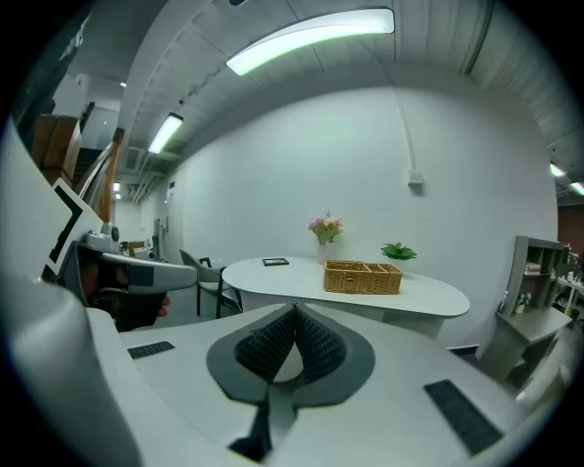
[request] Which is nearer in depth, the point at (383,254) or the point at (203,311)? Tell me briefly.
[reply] The nearer one is the point at (383,254).
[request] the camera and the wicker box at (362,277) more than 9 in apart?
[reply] yes
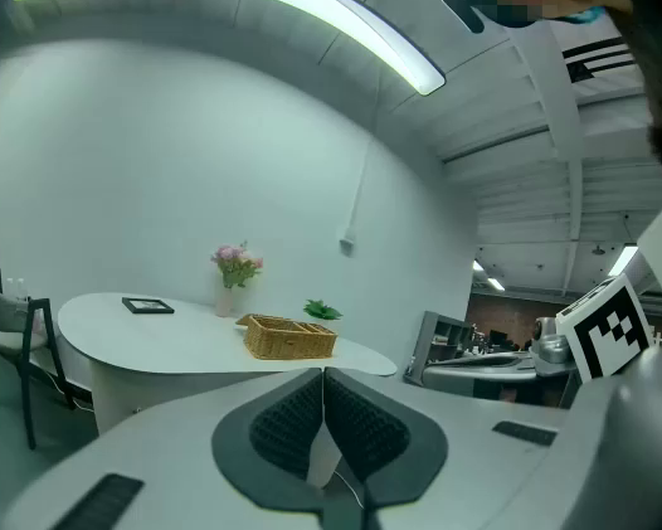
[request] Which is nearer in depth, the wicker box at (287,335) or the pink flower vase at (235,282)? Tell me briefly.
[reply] The nearer one is the wicker box.
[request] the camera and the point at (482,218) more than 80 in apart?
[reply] yes
